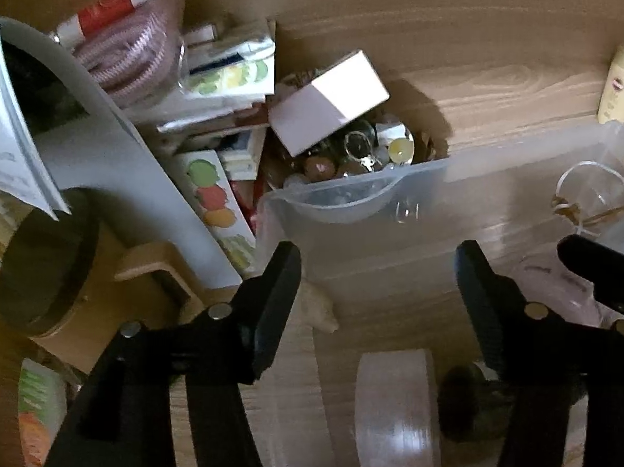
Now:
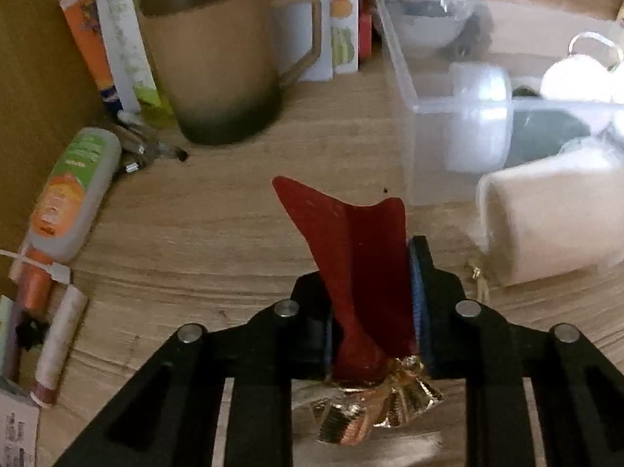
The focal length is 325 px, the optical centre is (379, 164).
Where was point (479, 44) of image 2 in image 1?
[426, 206]
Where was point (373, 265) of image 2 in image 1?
out of view
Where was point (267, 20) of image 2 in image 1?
[122, 301]
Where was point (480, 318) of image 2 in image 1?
on the gripper
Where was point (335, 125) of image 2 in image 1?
hidden
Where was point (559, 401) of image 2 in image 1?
on the gripper
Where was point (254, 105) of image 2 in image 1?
hidden
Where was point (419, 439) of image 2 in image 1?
out of view
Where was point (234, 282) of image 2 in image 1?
out of view
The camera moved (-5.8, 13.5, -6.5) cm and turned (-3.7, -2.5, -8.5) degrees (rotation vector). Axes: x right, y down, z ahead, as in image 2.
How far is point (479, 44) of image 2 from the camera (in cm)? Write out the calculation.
In image 1: (426, 206)
Lens distortion: too large to triangulate
Estimated depth ~ 28.6 cm
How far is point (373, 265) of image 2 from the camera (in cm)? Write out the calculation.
In image 1: out of view, so can't triangulate
Estimated depth ~ 10.9 cm
